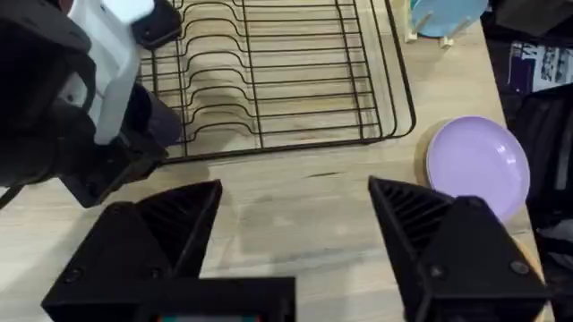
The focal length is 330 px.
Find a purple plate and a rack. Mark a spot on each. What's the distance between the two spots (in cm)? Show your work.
Purple plate: at (476, 160), depth ≈ 54.3 cm
Rack: at (279, 77), depth ≈ 53.4 cm
Difference in the image plane ≈ 35.4 cm
Depth difference = 54.3 - 53.4 = 0.9 cm
Straight-line distance = √(difference in the image plane² + depth difference²) = √(35.4² + 0.9²) = 35.4 cm
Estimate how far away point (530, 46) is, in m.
1.378
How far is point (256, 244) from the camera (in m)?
0.473
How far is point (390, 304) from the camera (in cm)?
48.2
